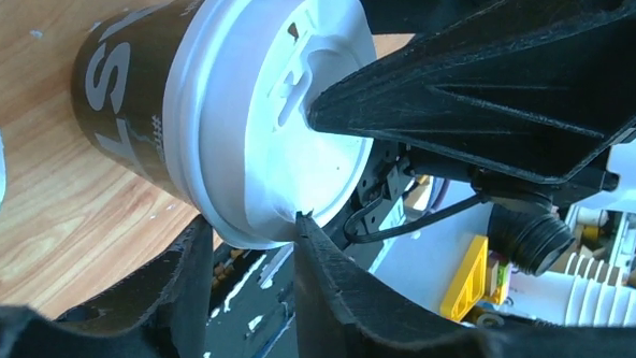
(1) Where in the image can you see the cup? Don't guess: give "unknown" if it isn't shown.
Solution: (126,112)
